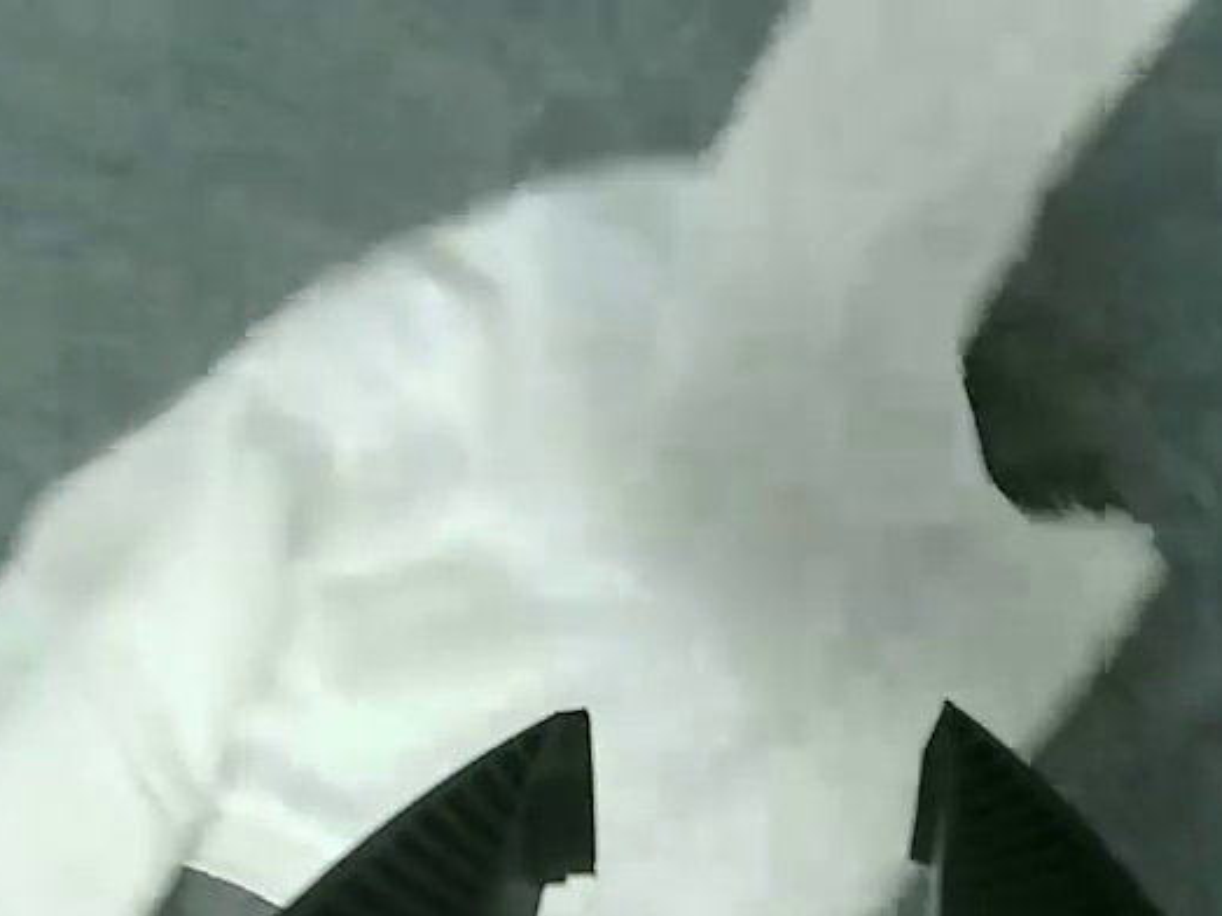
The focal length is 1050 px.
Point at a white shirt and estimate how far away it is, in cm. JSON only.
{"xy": [611, 538], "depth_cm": 25.3}
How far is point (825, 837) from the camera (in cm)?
24.3
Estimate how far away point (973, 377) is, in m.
0.247
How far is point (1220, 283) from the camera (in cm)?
23.8
